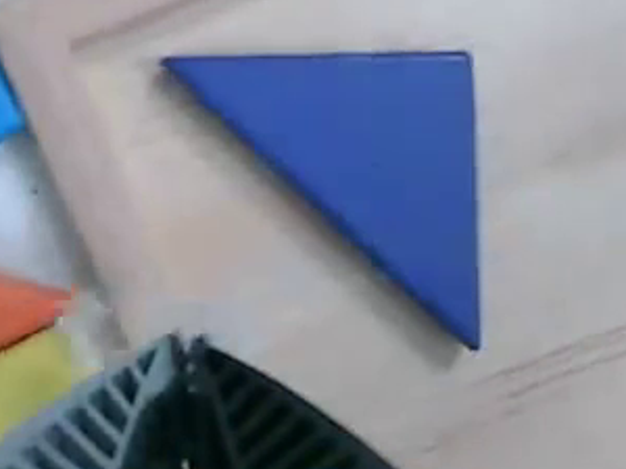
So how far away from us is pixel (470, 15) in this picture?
0.157 m
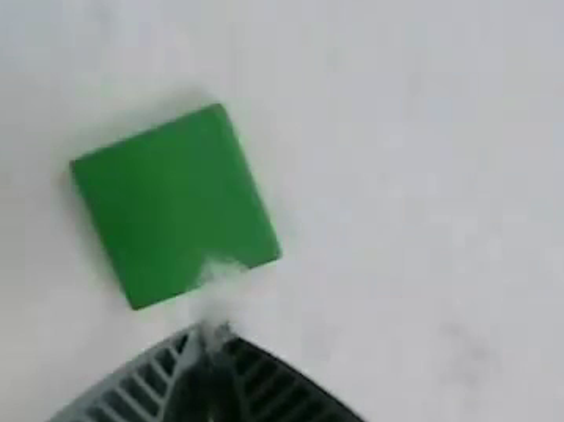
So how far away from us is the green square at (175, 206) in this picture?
0.158 m
